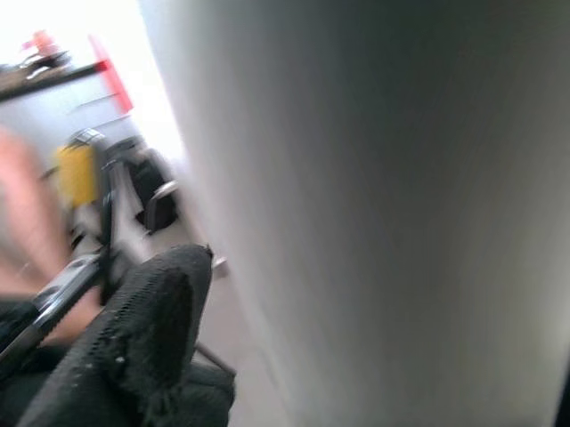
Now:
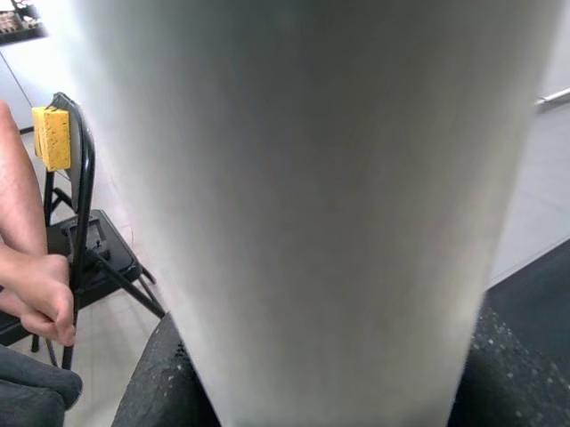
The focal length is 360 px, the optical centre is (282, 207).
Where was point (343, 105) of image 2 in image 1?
out of view
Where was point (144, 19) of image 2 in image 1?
out of view
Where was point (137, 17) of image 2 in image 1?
out of view
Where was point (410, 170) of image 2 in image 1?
out of view
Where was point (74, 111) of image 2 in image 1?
[97, 145]
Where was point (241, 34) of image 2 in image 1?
out of view
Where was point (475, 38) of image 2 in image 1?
out of view
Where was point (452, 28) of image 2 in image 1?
out of view
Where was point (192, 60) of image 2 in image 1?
out of view
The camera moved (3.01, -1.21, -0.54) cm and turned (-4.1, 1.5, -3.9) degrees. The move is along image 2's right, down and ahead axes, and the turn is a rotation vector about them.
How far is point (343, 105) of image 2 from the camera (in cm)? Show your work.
Match in image 1: out of view, so can't triangulate
Estimated depth ≈ 4.1 cm
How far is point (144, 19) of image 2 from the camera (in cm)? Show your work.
Match in image 1: out of view, so can't triangulate
Estimated depth ≈ 3.9 cm
